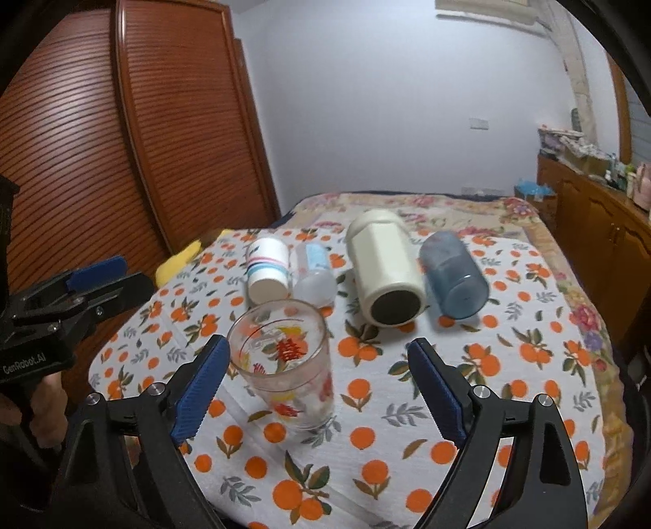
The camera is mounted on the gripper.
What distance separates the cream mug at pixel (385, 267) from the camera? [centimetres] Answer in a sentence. In this image, the depth of the cream mug at pixel (385, 267) is roughly 24.7 cm.
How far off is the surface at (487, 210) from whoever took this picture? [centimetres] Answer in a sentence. The surface at (487, 210) appears at a camera distance of 106.7 cm.
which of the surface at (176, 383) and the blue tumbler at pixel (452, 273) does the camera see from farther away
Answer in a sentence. Between the blue tumbler at pixel (452, 273) and the surface at (176, 383), the one that lies farther from the camera is the blue tumbler at pixel (452, 273).
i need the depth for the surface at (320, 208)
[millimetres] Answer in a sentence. In camera coordinates, the surface at (320, 208) has a depth of 1329 mm.
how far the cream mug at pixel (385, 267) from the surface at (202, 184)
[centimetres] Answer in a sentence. A straight line from the cream mug at pixel (385, 267) to the surface at (202, 184) would be 99.2 cm long.
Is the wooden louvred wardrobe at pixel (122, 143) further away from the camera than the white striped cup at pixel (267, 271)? Yes
